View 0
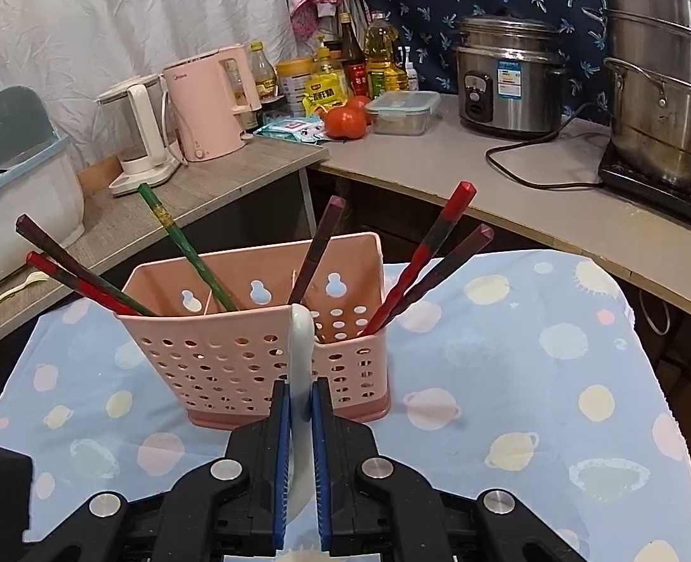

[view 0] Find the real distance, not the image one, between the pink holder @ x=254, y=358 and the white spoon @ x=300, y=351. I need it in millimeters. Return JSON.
{"estimate_mm": 158}
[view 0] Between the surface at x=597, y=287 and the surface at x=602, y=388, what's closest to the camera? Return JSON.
{"estimate": "surface at x=602, y=388"}
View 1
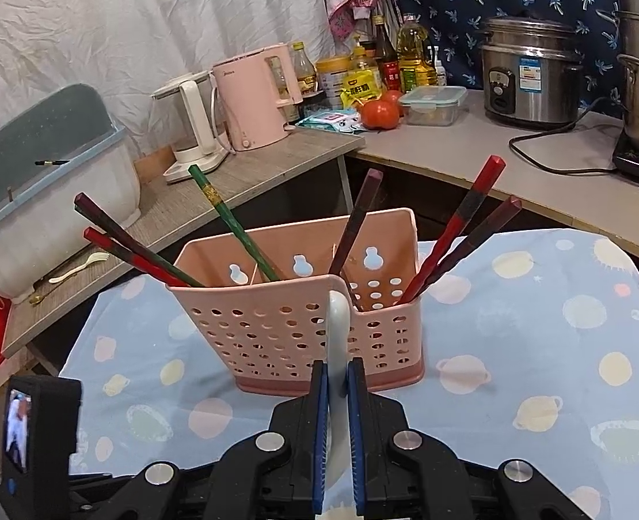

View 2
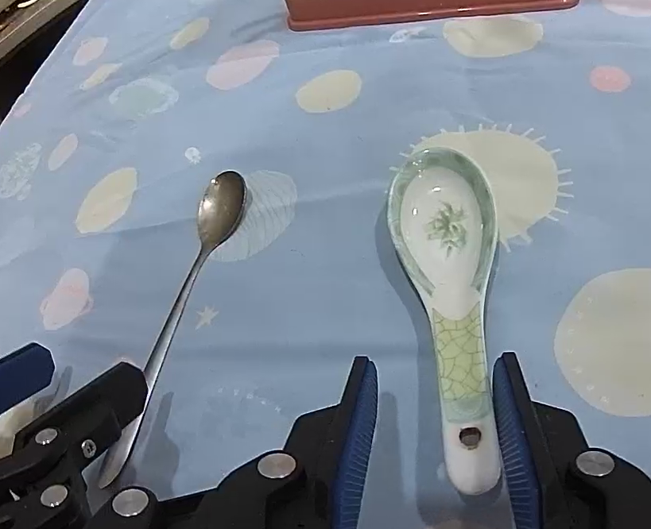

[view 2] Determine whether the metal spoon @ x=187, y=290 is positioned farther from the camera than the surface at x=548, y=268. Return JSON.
{"estimate": true}
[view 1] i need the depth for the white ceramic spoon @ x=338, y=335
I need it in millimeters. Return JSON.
{"estimate_mm": 108}
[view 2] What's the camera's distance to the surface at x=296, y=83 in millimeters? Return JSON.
{"estimate_mm": 257}
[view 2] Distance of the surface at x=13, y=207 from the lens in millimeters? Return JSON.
{"estimate_mm": 298}
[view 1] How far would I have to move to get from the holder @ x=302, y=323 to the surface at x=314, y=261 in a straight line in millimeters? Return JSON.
{"estimate_mm": 62}
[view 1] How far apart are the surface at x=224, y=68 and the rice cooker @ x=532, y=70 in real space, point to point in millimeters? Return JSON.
{"estimate_mm": 670}
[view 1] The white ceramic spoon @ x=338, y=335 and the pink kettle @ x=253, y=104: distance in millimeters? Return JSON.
{"estimate_mm": 767}
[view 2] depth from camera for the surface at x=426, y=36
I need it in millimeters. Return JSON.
{"estimate_mm": 244}
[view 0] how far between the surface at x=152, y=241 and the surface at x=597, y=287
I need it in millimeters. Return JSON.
{"estimate_mm": 598}
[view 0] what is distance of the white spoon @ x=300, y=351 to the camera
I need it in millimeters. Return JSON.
{"estimate_mm": 108}
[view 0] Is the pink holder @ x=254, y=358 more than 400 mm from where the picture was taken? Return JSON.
{"estimate": false}
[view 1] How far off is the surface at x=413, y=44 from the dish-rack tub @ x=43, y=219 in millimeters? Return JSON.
{"estimate_mm": 970}
